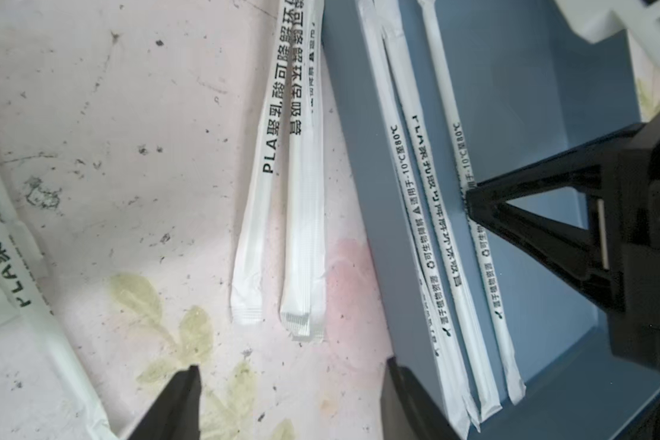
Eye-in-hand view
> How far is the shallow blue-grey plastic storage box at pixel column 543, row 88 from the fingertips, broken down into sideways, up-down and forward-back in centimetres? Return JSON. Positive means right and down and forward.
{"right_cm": 16.2, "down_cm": -1.5, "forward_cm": 18.9}
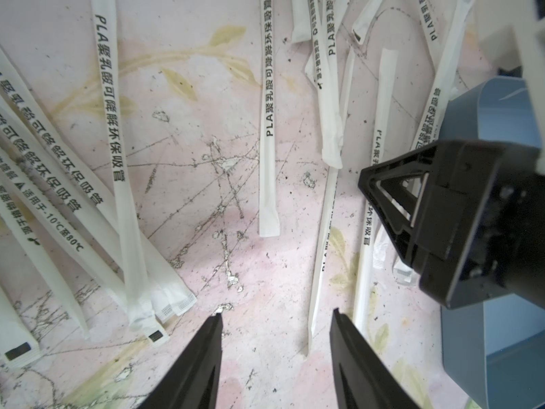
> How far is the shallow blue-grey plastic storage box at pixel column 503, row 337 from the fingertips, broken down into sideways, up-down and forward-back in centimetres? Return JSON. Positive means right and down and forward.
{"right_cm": 24.7, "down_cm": 15.0, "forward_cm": 9.7}
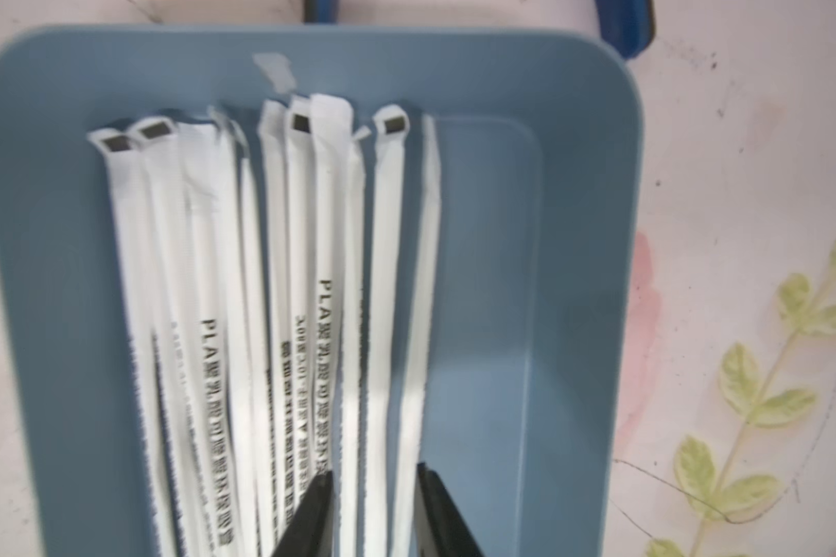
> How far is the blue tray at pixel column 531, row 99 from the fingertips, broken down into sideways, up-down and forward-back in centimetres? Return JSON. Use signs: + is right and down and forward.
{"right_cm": 5.6, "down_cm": -9.2, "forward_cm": 7.8}
